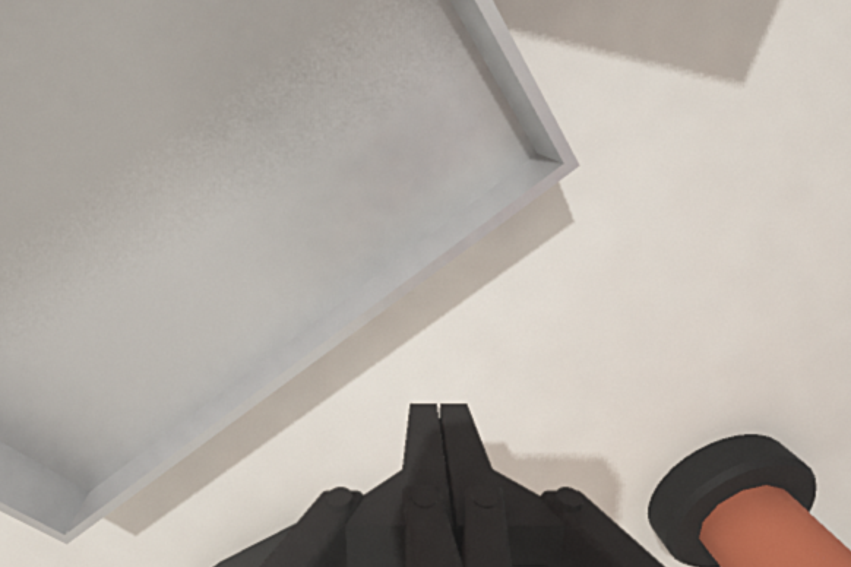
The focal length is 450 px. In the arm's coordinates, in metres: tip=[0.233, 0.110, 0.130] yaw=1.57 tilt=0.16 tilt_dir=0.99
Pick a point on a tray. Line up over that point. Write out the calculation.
Tray: pixel (195, 189)
Going straight down, the gripper lands at: (397, 289)
Gap right in the image ≈ -0.070 m
Gap up in the image ≈ 0.043 m
Image right, in the arm's axes = (cos(yaw), sin(yaw)) = (cos(1.57), sin(1.57)) = (0.001, 1.000)
Image up, in the arm's axes = (-sin(yaw), cos(yaw)) = (-1.000, 0.001)
Move = gap right × image right + gap up × image up = -0.070 × (0.001, 1.000) + 0.043 × (-1.000, 0.001) = (-0.043, -0.070) m
New position = tip + move = (0.233, 0.110) + (-0.043, -0.070) = (0.190, 0.040) m
Distance to move = √((-0.043)² + (-0.070)²) = 0.082 m
Lined up to begin with (within 0.02 m)? 0.082 ≥ 0.02, so no
